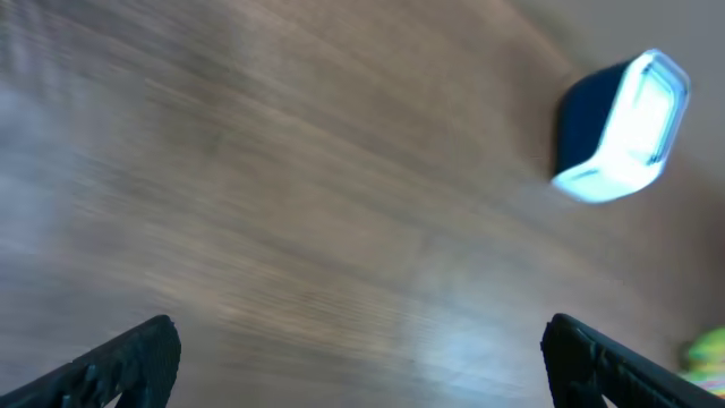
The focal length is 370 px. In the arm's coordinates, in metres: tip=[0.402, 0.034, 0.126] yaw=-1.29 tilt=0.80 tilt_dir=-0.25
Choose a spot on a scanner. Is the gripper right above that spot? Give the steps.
Scanner: pixel (623, 127)
Where the gripper would land: (249, 304)
Offset right in the image: about 0.309 m
Offset up in the image: about 0.154 m
Image right, in the arm's axes = (cos(yaw), sin(yaw)) = (cos(-1.29), sin(-1.29)) = (0.277, -0.961)
Image up, in the arm's axes = (-sin(yaw), cos(yaw)) = (0.961, 0.277)
Move = offset right * image right + offset up * image up = 0.309 * (0.277, -0.961) + 0.154 * (0.961, 0.277) = (0.234, -0.254) m
Target = tip + move = (0.402, 0.034) + (0.234, -0.254) = (0.636, -0.220) m
Distance to move = sqrt(0.234^2 + (-0.254)^2) = 0.345 m
Lined up (within 0.02 m)? 0.345 >= 0.02, so no
